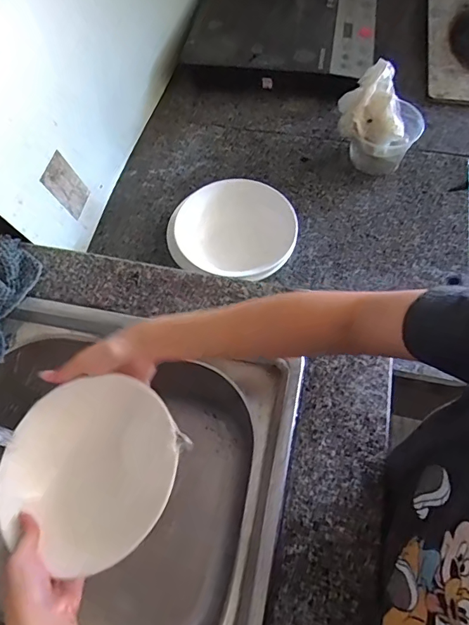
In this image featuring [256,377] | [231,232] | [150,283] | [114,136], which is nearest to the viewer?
[256,377]

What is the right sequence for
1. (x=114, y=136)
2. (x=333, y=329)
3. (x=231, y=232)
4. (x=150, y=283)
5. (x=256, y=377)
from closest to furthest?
(x=333, y=329), (x=256, y=377), (x=150, y=283), (x=231, y=232), (x=114, y=136)

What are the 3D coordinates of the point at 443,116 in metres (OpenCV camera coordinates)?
(0.403, -0.376, 0.872)

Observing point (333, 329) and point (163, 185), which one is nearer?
point (333, 329)

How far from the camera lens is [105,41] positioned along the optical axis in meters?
0.84

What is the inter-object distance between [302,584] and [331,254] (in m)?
0.47

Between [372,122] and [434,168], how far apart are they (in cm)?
16.9

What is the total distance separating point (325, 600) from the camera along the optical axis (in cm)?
40.5

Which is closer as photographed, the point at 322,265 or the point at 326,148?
the point at 322,265

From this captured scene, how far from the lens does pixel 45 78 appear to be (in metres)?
0.82

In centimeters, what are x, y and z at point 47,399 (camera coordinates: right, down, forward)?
(-18.9, 8.8, 45.7)

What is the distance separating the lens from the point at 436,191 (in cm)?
78.2

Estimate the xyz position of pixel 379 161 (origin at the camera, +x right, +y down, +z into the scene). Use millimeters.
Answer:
(249, -259, 778)

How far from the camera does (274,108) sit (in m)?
0.86

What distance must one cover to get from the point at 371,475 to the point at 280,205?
1.361 ft

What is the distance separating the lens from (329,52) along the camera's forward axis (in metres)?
0.85

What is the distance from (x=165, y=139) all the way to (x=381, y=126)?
382 millimetres

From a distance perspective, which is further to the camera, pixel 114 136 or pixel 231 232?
pixel 114 136

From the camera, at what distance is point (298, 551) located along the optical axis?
425 millimetres

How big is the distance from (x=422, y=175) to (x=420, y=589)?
679 millimetres

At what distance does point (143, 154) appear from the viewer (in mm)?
820

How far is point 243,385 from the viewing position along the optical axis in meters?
0.52

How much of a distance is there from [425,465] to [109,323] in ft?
1.22
